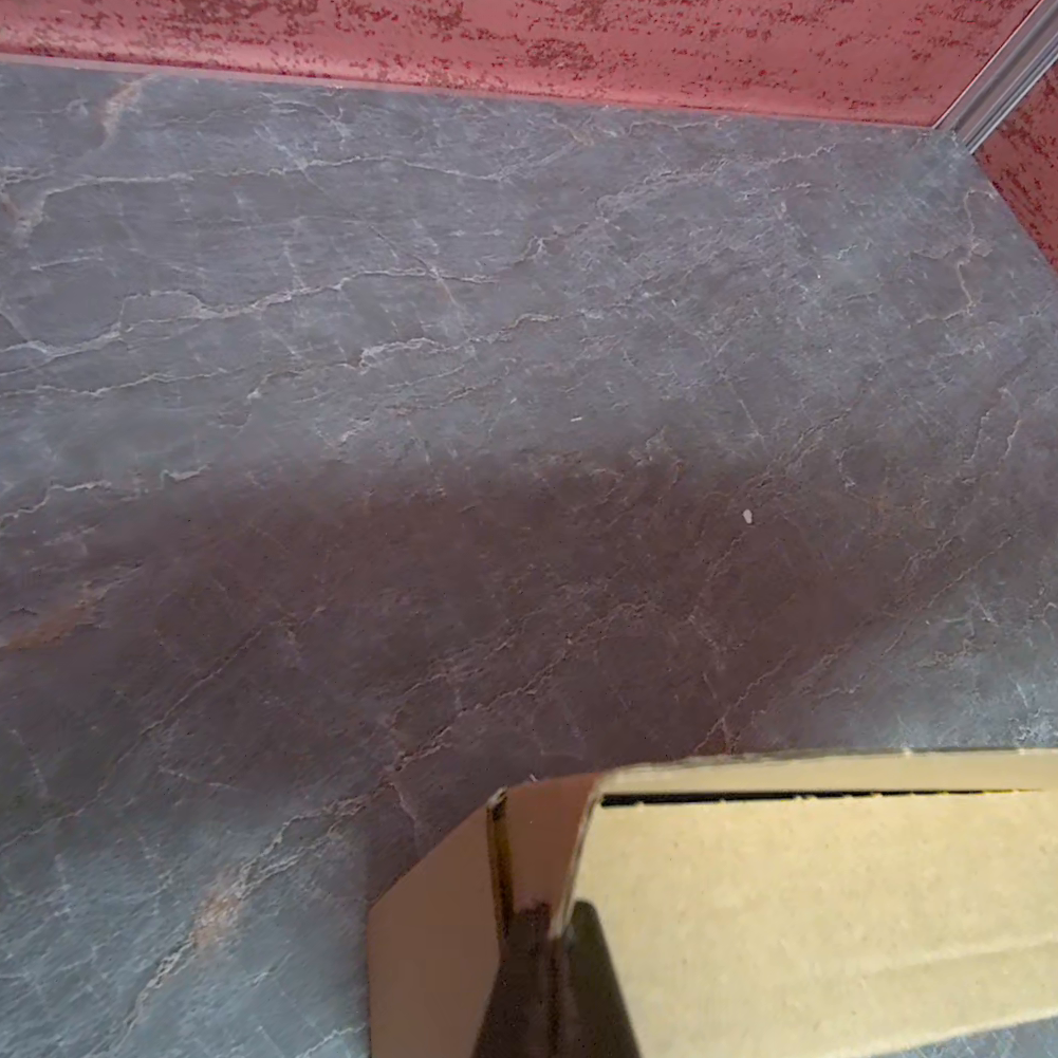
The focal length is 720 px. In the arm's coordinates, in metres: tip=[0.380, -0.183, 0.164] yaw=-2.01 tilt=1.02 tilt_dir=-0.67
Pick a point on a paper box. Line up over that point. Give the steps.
Paper box: at (864, 921)
Spot straight below the gripper: (390, 964)
Offset right in the image ≈ 0.064 m
Offset up in the image ≈ 0.005 m
Image right, in the arm's axes = (cos(yaw), sin(yaw)) = (cos(-2.01), sin(-2.01)) = (-0.425, -0.905)
Image up, in the arm's axes = (-sin(yaw), cos(yaw)) = (0.905, -0.425)
Move = offset right × image right + offset up × image up = 0.064 × (-0.425, -0.905) + 0.005 × (0.905, -0.425) = (-0.023, -0.060) m
Target = tip + move = (0.380, -0.183) + (-0.023, -0.060) = (0.357, -0.243) m
Distance to move = √((-0.023)² + (-0.060)²) = 0.064 m
Already lined up (within 0.02 m)? 0.064 ≥ 0.02, so no
